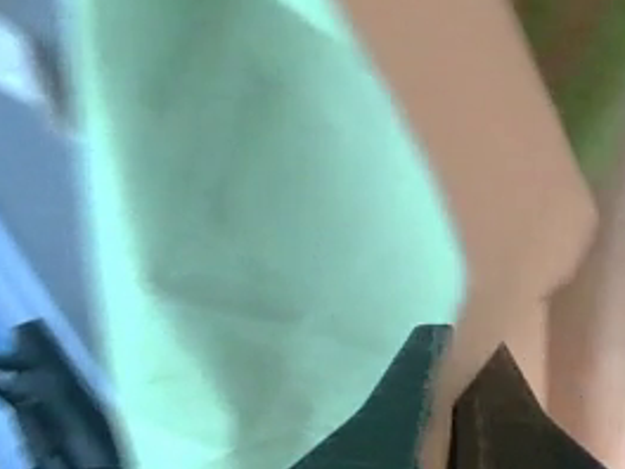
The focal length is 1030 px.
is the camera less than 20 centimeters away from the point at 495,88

Yes

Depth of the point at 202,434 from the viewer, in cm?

Around 24.6 centimeters

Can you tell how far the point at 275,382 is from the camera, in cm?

Around 23.5 centimeters

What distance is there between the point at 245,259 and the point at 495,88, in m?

Around 0.107 meters

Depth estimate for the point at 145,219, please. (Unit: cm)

Around 23.2 centimeters

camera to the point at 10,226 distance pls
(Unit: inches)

Around 17.3 inches

